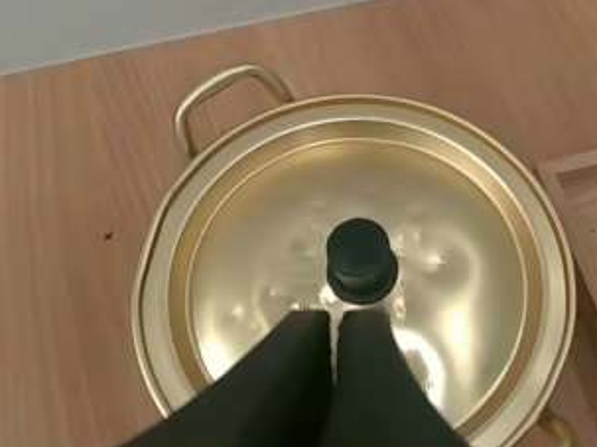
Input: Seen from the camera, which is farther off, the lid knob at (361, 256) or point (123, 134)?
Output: point (123, 134)
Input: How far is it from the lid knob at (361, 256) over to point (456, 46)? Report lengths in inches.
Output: 8.2 inches
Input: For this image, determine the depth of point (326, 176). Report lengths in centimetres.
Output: 32.5 centimetres
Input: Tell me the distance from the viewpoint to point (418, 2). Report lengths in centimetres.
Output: 45.2 centimetres
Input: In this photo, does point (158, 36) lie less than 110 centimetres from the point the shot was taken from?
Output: yes
